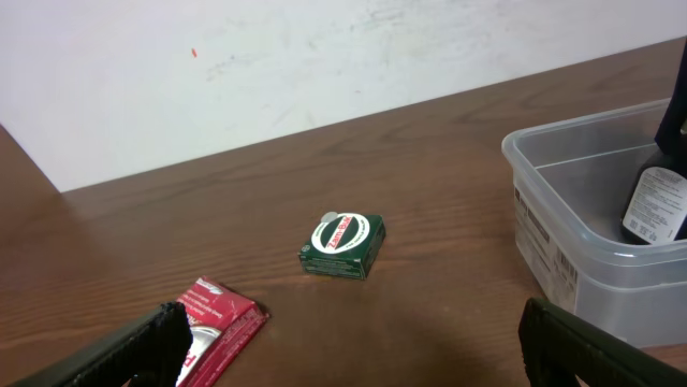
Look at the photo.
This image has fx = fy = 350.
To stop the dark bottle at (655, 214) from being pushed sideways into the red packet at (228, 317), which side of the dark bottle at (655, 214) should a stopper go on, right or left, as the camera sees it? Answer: Left
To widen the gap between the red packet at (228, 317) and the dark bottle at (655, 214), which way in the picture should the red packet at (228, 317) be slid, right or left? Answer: Left
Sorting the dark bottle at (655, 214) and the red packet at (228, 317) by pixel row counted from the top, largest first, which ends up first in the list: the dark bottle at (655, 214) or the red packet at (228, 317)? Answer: The red packet
